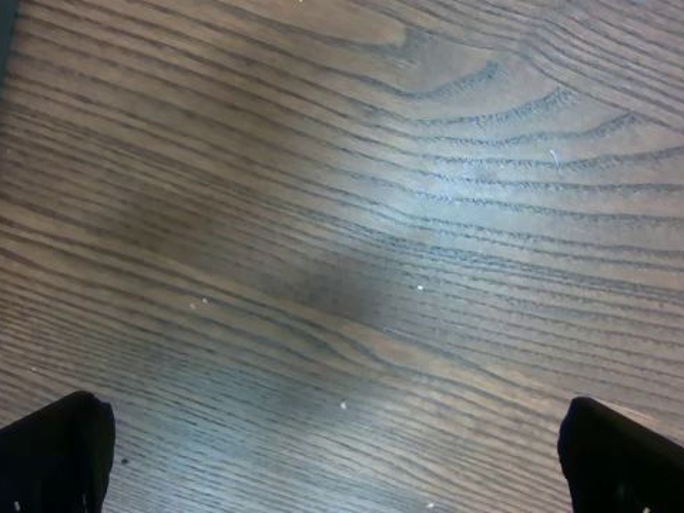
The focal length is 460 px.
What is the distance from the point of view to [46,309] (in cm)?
19.6

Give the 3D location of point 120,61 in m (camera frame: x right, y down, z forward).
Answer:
(-0.089, -0.079, 0.183)

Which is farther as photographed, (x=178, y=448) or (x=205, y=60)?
(x=178, y=448)

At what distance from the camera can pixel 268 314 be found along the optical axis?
0.656 ft

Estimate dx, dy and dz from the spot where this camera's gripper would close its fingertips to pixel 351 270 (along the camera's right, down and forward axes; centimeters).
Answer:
(0.8, -2.8, 10.4)

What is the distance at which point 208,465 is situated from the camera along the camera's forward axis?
0.685 feet

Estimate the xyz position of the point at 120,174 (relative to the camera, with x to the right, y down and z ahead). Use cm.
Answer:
(-9.2, -3.4, 18.9)

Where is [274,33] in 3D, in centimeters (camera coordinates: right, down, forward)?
(-2.7, -8.9, 18.4)

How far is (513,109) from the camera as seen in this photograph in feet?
0.631

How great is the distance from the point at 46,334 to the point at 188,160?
0.099 meters

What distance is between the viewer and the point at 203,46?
7.23 inches

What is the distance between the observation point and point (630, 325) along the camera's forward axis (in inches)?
8.17

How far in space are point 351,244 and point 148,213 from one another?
0.086 metres

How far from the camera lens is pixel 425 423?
0.690 ft

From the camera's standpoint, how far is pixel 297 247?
19.6cm

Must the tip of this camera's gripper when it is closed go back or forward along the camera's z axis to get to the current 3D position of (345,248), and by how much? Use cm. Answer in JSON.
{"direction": "forward", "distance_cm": 10.2}

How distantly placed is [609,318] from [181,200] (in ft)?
0.631

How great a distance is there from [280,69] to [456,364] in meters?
0.146

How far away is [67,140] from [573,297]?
0.225 meters

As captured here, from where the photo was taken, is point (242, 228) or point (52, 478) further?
point (242, 228)

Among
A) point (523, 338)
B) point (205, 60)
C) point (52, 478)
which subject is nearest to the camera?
point (52, 478)

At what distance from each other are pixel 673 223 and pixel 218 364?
206mm

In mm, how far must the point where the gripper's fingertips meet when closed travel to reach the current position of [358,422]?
121

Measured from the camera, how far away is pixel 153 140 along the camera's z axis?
188mm

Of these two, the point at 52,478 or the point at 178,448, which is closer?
the point at 52,478

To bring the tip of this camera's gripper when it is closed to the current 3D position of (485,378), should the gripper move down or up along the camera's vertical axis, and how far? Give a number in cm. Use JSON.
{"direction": "down", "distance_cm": 2.0}

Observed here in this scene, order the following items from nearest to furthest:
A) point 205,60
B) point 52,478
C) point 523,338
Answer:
point 52,478 < point 205,60 < point 523,338
